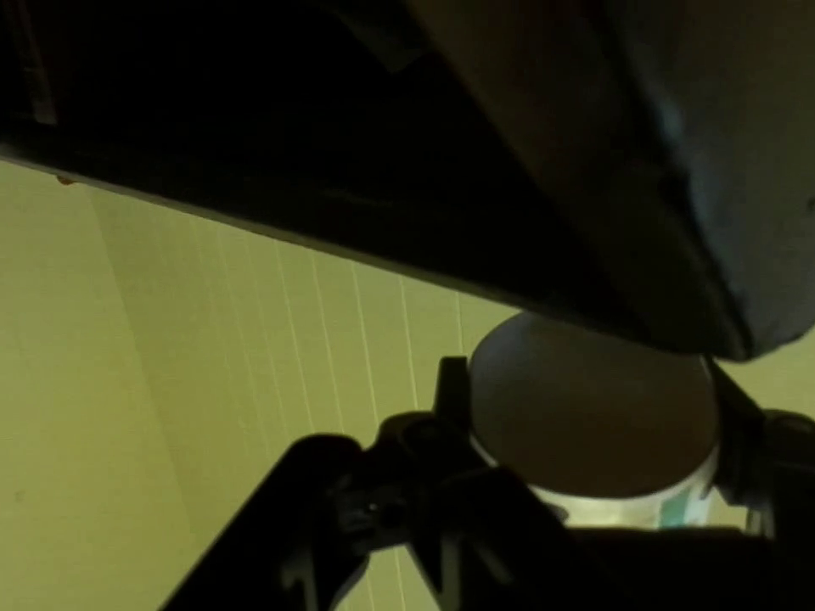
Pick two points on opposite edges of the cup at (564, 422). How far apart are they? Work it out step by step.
Actual span ≈ 5.4 cm
Endpoints: (470, 399), (715, 461)
Span in pixels = √((715 − 470)² + (461 − 399)²) = 253 px
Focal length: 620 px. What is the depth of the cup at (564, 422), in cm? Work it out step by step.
Distance from the camera = focal length × actual span ÷ span in pixels = 620 × 5.4 ÷ 253 = 13.2 cm
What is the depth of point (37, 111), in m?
0.356
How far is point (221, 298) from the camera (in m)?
0.974
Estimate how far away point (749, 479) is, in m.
0.131
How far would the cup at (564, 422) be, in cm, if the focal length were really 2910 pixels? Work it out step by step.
Distance from the camera = focal length × actual span ÷ span in pixels = 2910 × 5.4 ÷ 253 = 62.1 cm
